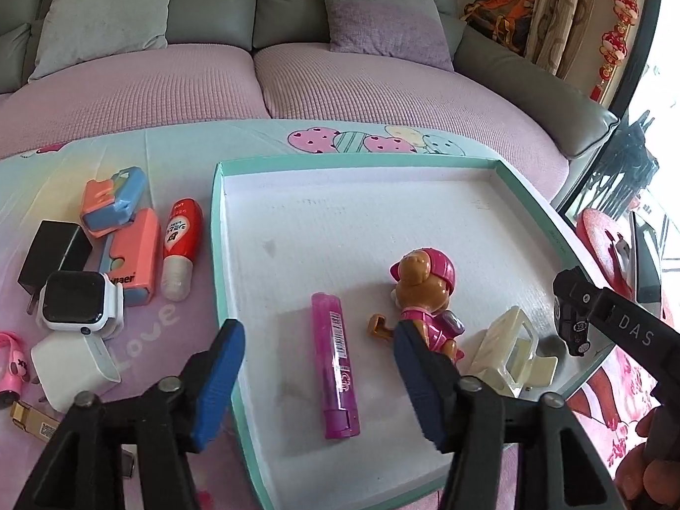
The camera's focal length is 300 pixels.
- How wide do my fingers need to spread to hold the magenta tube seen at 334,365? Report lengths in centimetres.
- Roughly 1.8 cm.
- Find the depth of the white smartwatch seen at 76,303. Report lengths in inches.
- Somewhere near 4.6 in.
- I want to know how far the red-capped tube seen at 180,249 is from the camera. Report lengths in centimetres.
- About 17.3 cm from the camera.
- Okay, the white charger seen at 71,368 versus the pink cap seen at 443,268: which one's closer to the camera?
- Pretty sure it's the white charger.
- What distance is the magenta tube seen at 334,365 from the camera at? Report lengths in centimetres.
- Roughly 14.7 cm from the viewpoint.
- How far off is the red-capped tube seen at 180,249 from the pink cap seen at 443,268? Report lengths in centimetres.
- Roughly 15.6 cm.
